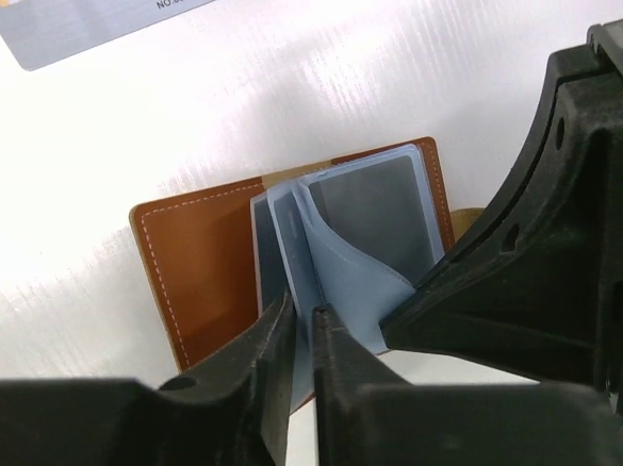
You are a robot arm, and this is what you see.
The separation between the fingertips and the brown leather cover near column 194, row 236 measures 6 cm.
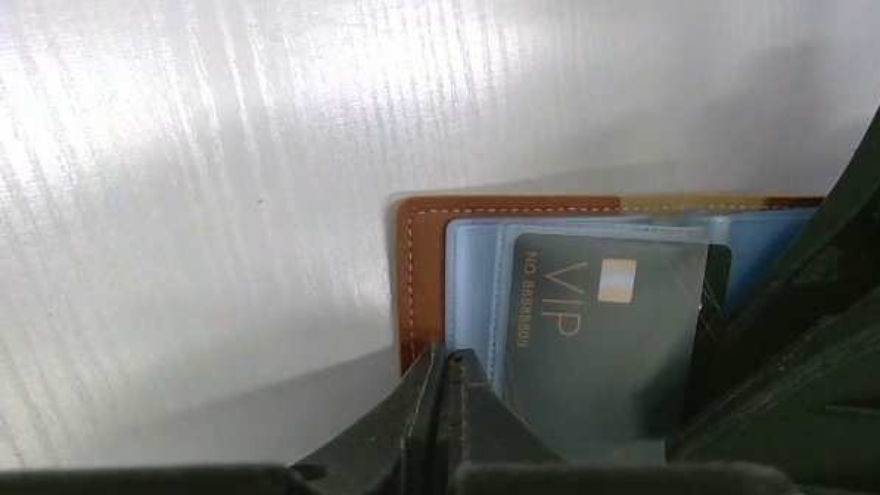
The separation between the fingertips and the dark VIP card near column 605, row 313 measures 4 cm.
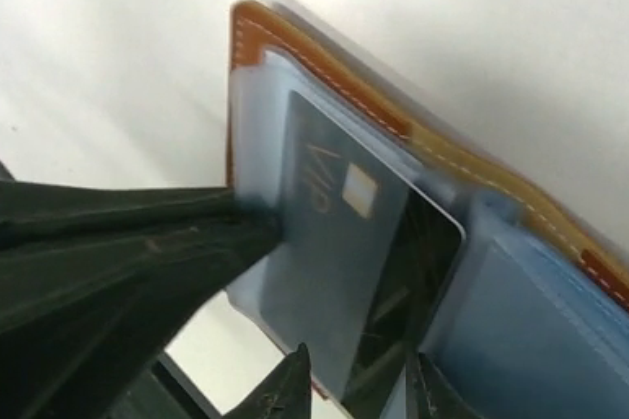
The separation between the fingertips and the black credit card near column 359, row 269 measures 2 cm.
